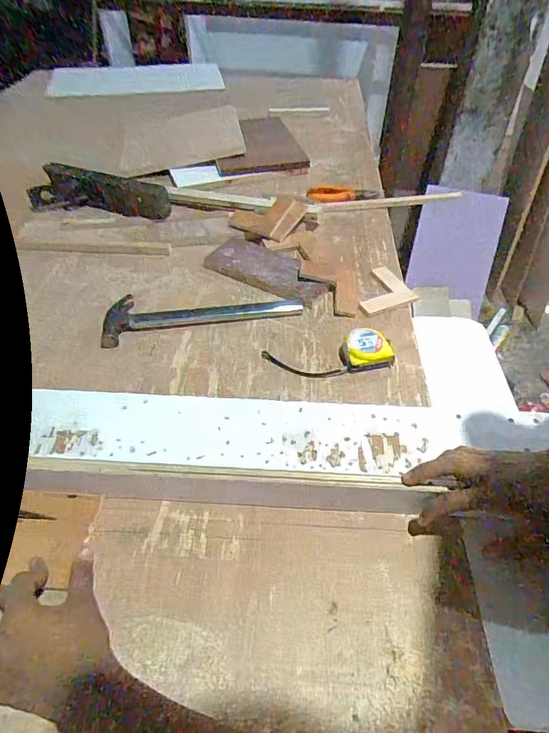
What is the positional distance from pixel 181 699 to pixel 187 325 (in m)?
0.490

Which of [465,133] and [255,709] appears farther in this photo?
[465,133]

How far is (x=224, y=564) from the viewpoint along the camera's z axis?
471 mm

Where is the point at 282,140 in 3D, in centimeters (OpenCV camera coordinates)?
(2.1, -61.5, 120.2)

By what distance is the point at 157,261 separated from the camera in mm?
845

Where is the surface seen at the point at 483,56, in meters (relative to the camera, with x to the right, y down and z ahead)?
(0.717, -1.065, 1.516)

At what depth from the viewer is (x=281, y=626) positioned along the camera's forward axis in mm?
430

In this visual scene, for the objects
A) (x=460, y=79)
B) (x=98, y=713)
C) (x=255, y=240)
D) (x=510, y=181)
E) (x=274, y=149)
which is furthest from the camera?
(x=510, y=181)

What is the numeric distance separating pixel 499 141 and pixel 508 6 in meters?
0.445

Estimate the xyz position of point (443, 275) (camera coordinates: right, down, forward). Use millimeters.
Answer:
(709, -382, 1856)

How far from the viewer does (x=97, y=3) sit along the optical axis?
159.1cm

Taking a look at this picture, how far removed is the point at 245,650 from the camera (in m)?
0.415

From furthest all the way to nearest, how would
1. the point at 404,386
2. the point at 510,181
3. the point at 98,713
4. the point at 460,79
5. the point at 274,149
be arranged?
the point at 510,181, the point at 460,79, the point at 274,149, the point at 404,386, the point at 98,713

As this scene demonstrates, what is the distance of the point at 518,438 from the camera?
0.554 meters

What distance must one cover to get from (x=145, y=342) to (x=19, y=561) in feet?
1.123

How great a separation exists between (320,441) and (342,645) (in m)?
0.216

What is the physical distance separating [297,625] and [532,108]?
190.5 cm

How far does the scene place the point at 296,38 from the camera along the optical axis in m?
2.329

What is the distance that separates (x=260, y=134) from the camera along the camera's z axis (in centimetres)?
119.2

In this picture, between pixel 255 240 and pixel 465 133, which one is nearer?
pixel 255 240

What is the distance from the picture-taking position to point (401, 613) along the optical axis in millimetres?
435

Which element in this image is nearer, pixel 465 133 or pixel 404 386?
pixel 404 386

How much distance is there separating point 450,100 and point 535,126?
331 millimetres
